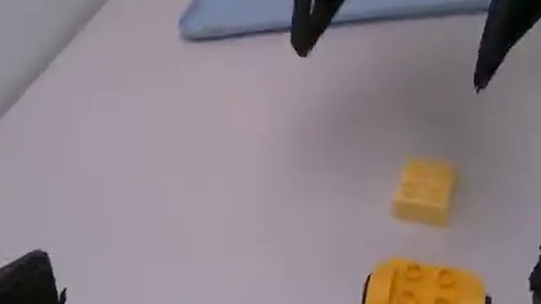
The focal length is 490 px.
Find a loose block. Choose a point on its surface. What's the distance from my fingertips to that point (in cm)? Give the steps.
Where the fingertips would meet: at (297, 276), depth ≈ 9.5 cm
Loose block: at (425, 189), depth ≈ 30.9 cm
Ahead = object depth - fingertip depth = 30.9 - 9.5 = 21.4 cm
Right of the fingertips ≈ 8.2 cm
Down from the fingertips ≈ 2.3 cm
Distance = √(ahead² + right² + down²) = √(21.4² + 8.2² + 2.3²) = 23.0 cm
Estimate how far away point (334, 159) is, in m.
0.367
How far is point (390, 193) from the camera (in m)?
0.331
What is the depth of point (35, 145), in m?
0.460
